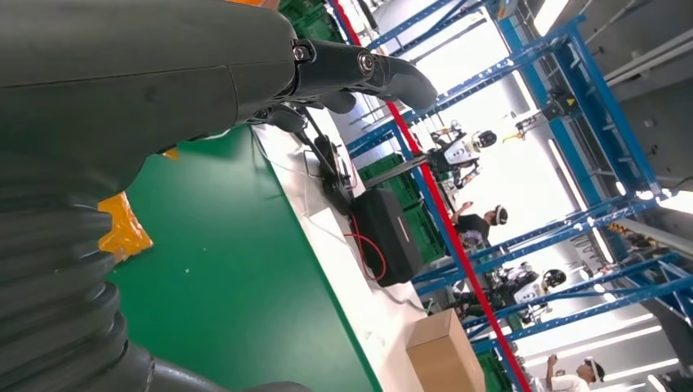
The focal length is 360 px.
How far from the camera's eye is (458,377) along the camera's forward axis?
80.0 cm
